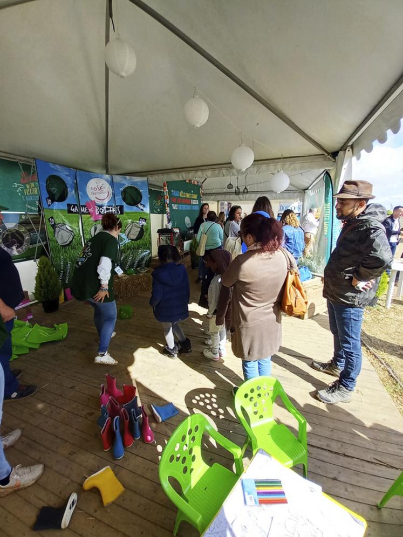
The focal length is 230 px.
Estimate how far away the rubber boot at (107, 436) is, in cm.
172.9
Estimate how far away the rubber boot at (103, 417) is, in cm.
180.6
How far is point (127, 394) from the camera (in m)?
1.93
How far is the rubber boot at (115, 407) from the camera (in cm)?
181.9
